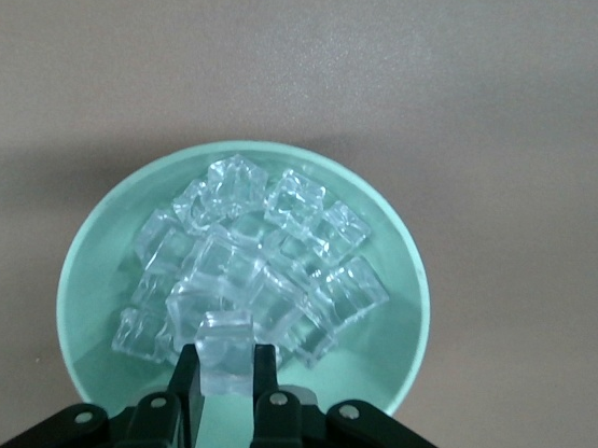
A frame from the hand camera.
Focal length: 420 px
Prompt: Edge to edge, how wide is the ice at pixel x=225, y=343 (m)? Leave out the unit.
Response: 0.020

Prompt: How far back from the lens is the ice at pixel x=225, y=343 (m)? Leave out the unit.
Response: 0.148

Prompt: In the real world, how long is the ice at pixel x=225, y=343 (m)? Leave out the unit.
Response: 0.030

